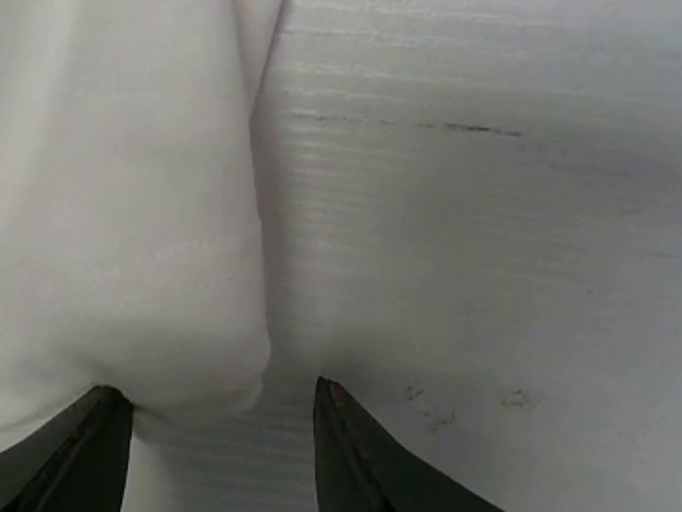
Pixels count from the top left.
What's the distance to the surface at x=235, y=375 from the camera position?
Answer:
Depth: 14.3 cm.
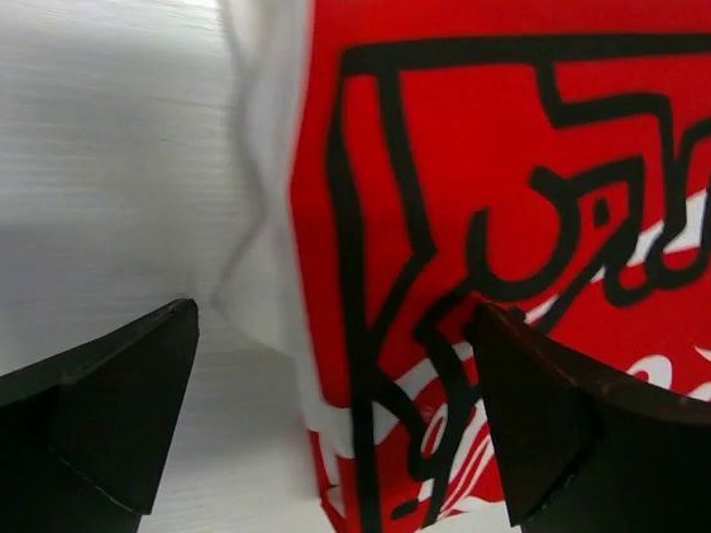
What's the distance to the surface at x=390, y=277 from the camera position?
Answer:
Depth: 13.4 cm.
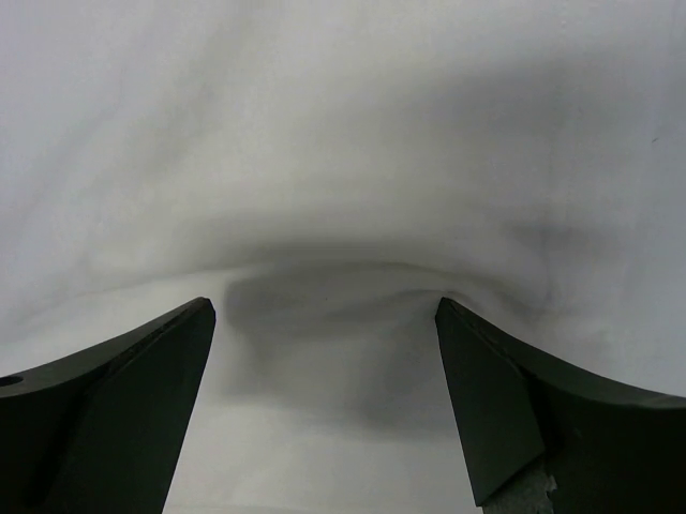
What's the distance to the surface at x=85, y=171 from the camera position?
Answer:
Depth: 14.7 cm.
